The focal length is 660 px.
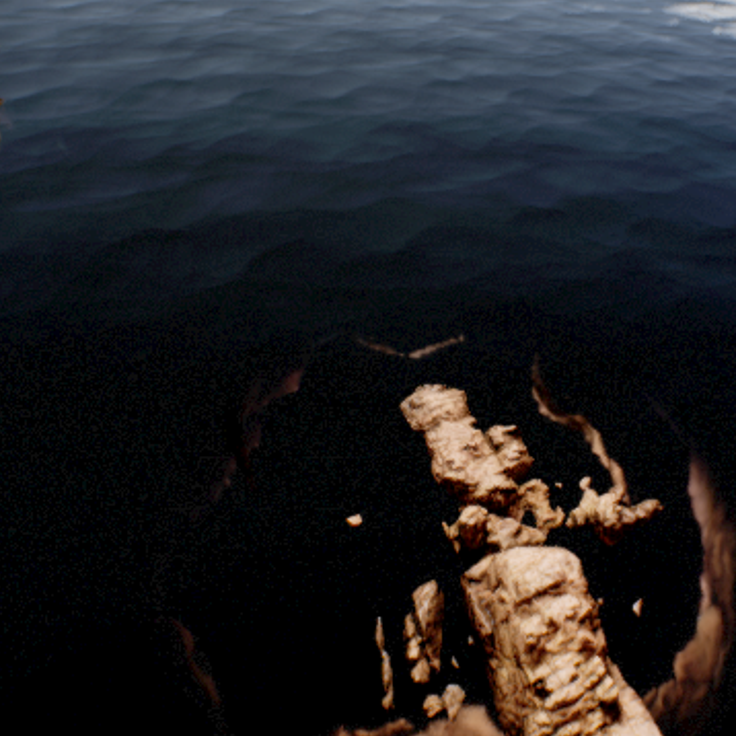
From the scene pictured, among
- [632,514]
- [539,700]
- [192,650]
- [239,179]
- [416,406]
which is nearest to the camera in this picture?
[539,700]

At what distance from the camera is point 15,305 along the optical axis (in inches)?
1155

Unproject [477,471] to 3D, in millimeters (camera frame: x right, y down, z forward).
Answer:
(3761, 3460, 22075)

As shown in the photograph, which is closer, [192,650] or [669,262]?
[192,650]

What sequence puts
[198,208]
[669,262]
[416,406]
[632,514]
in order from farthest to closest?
[198,208] > [669,262] > [416,406] > [632,514]

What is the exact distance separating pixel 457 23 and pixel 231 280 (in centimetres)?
4573

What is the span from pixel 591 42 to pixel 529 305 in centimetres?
4440

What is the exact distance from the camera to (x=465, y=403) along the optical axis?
24.9 metres

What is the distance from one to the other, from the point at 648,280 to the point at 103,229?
26.9m

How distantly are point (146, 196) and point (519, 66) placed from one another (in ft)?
113

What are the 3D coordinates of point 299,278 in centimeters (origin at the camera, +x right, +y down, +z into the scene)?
(-305, -420, 3106)

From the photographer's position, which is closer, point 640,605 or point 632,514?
point 640,605

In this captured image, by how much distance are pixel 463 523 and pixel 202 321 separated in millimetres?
14517

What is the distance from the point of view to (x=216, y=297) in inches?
1178

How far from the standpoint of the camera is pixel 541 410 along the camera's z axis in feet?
82.2

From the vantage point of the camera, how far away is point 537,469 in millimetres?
22996

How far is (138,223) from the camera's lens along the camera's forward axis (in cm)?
3416

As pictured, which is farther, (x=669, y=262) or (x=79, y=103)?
(x=79, y=103)

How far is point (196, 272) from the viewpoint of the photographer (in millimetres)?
31257

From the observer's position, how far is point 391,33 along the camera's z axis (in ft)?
192

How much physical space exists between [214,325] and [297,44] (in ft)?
120

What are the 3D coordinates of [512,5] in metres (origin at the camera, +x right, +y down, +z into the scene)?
(15.88, -39.97, 68.48)

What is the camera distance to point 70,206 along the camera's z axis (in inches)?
1382
